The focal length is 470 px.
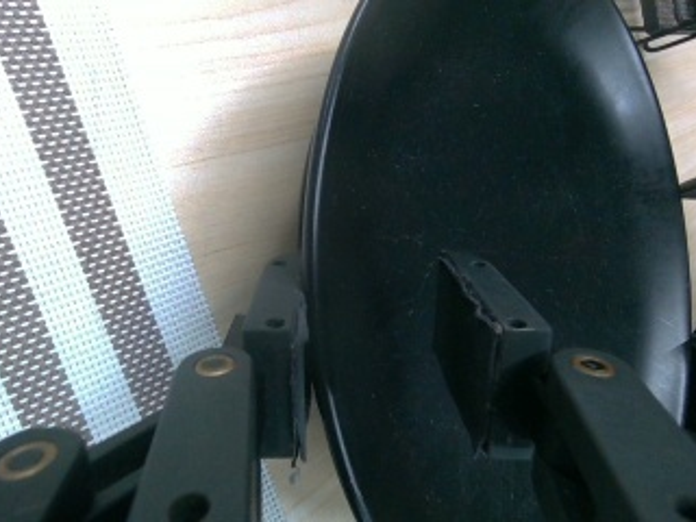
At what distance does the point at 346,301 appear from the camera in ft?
0.343

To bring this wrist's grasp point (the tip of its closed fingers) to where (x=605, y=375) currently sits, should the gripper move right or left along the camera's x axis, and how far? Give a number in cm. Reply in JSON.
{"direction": "right", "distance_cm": 3.1}

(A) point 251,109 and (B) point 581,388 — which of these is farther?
(A) point 251,109

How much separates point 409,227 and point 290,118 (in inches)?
2.02

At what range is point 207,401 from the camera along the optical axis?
60 millimetres

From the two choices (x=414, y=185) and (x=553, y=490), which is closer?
(x=553, y=490)

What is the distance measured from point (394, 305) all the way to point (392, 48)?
2.57 inches

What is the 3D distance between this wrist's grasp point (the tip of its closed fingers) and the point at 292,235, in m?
0.042

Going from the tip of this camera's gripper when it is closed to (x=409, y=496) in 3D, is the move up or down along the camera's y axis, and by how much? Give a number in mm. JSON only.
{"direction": "down", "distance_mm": 47}

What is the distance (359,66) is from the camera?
0.346 ft

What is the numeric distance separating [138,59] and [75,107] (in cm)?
2.1

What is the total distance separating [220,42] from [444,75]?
0.224 ft

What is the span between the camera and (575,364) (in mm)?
70

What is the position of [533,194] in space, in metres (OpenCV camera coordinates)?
(0.070, -0.025, 0.180)

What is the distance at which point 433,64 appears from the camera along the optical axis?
0.141 m

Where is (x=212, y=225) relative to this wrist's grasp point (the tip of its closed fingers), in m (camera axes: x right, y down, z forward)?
(-0.043, -0.017, 0.016)

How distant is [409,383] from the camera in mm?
122

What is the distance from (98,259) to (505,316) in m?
0.093

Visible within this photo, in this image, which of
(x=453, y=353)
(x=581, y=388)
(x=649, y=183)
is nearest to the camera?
(x=581, y=388)

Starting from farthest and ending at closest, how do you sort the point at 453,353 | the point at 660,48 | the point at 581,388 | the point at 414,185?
the point at 660,48 → the point at 414,185 → the point at 453,353 → the point at 581,388

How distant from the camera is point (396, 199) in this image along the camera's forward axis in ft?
0.427

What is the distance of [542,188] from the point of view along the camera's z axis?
0.182m

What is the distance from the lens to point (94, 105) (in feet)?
0.369

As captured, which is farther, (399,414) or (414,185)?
(414,185)

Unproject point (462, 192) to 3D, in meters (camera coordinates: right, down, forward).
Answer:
(0.038, -0.023, 0.160)

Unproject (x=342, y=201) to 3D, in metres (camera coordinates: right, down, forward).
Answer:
(-0.001, -0.014, 0.107)

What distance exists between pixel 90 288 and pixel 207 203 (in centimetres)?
3.7
